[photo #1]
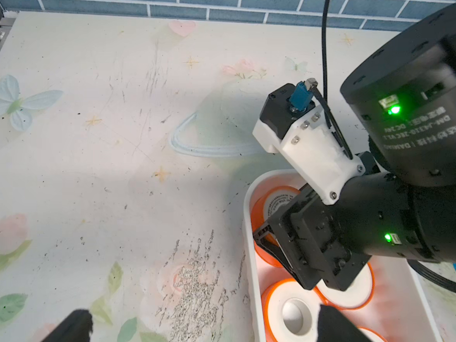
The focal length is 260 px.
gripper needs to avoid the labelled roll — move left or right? left
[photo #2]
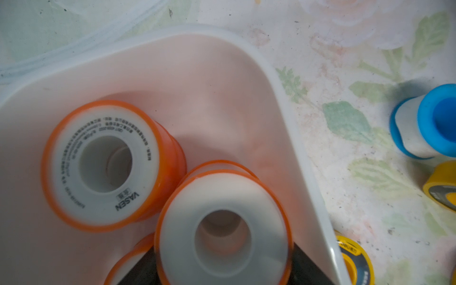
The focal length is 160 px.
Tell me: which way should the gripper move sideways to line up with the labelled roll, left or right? left
